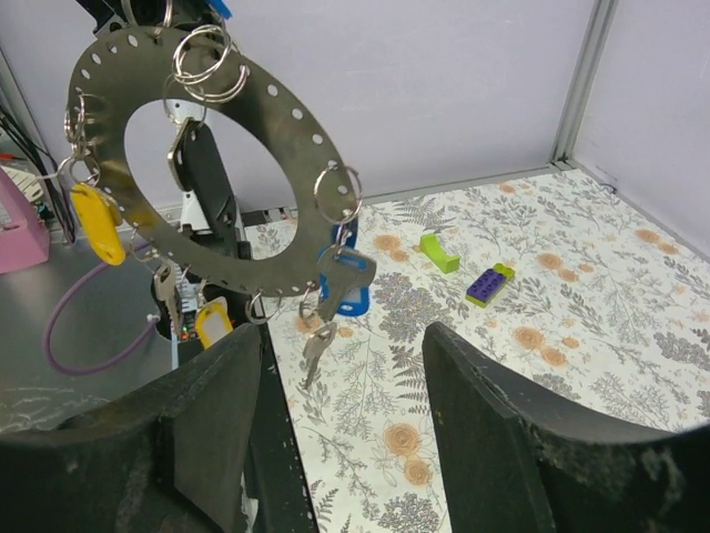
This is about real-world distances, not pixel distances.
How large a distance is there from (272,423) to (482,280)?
368mm

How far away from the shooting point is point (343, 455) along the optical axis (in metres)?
0.526

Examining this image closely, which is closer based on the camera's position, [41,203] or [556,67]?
[41,203]

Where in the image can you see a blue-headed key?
(346,291)

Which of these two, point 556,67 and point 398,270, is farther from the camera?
point 556,67

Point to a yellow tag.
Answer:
[97, 217]

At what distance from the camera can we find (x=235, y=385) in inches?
4.45

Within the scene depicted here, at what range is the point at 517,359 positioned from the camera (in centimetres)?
63.0

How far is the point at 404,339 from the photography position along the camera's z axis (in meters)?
0.655

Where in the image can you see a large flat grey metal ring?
(308,150)

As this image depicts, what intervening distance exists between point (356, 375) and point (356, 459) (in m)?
0.112

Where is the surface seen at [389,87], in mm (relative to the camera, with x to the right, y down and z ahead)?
(64, -330, 888)

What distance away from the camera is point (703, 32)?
2.479 feet

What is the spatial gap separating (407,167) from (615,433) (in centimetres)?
97.9

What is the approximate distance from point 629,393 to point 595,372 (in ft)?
0.144

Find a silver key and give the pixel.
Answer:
(312,347)

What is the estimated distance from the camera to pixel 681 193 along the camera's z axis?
846mm

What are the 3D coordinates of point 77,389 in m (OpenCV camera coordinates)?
(-0.348, 0.153, 0.586)

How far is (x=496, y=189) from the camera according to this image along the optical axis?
95.5 cm

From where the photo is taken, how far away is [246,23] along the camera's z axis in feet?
2.464
